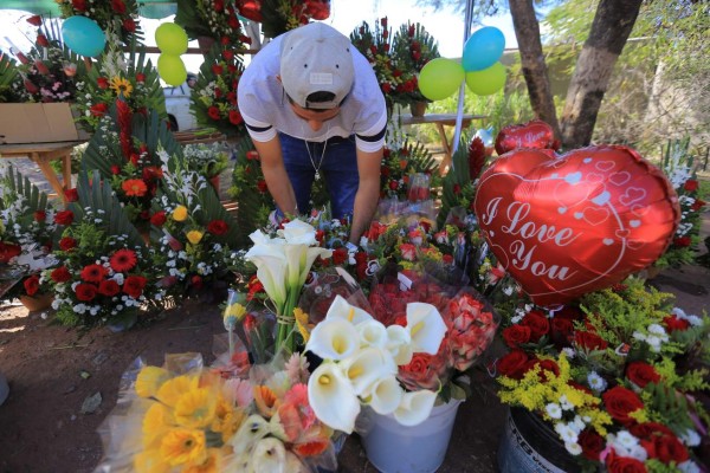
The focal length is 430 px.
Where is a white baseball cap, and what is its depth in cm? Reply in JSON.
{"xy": [316, 65], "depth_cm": 108.2}
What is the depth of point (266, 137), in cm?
146.1
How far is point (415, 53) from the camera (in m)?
2.745
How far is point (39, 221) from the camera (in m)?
1.699
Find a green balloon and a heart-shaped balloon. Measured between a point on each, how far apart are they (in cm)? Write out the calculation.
Green balloon: pixel (440, 78), depth ≈ 208.3 cm
Heart-shaped balloon: pixel (574, 219), depth ≈ 95.6 cm
Offset across the image ≈ 72.9 cm
Depth offset = 208.3 − 95.6 = 112.7 cm
Total distance = √(offset across the image² + depth offset²) = √(72.9² + 112.7²) = 134.2 cm
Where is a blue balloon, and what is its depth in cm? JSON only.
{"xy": [483, 49], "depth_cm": 198.7}
